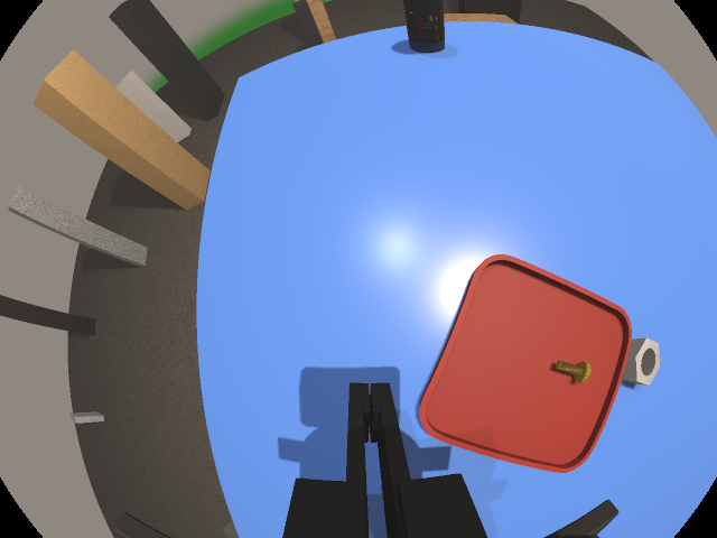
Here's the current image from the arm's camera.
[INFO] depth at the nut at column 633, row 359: 10 cm
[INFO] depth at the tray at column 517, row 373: 13 cm
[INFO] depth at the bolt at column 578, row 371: 11 cm
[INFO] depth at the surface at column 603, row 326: 12 cm
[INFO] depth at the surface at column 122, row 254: 129 cm
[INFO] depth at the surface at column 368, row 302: 17 cm
